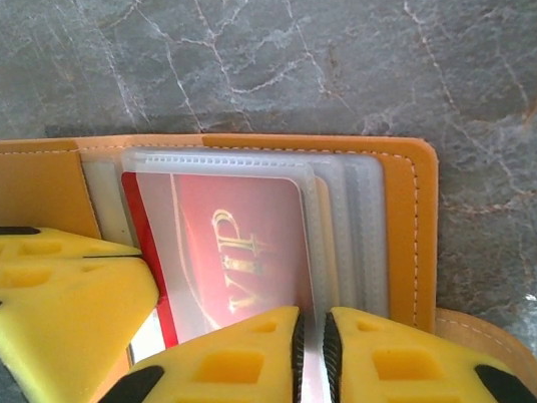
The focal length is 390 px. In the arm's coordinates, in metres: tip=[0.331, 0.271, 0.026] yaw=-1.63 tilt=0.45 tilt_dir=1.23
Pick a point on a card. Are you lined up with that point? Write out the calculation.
Card: pixel (234, 240)
Spot straight below the gripper: (320, 320)
Gap right in the picture ≈ -0.022 m
Gap up in the picture ≈ 0.017 m
Picture right, in the arm's axes = (cos(yaw), sin(yaw)) = (cos(-1.63), sin(-1.63)) = (-0.059, -0.998)
Picture up, in the arm's axes = (-sin(yaw), cos(yaw)) = (0.998, -0.059)
Move = gap right × picture right + gap up × picture up = -0.022 × (-0.059, -0.998) + 0.017 × (0.998, -0.059) = (0.018, 0.021) m
Target = tip + move = (0.331, 0.271) + (0.018, 0.021) = (0.349, 0.292) m
Distance to move = √(0.018² + 0.021²) = 0.028 m
Lined up (within 0.02 m)? 0.028 ≥ 0.02, so no
